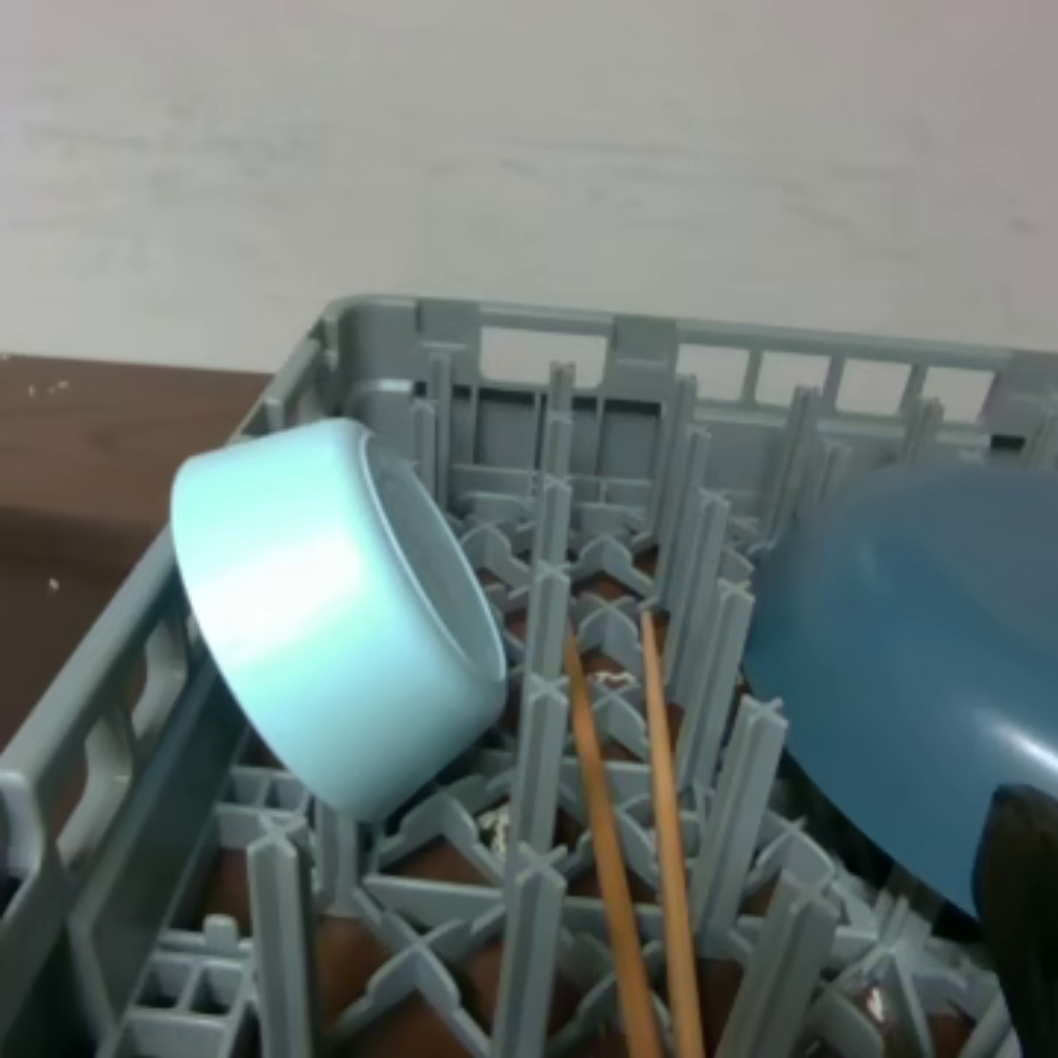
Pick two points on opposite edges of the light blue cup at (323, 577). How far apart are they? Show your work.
Real size ≈ 10.3 cm
Edges: (255, 441), (425, 780)
Size in the image = √((425 - 255)² + (780 - 441)²) = 379 px
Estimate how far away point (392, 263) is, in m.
0.586
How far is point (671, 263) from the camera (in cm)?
57.7
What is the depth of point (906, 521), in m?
0.292
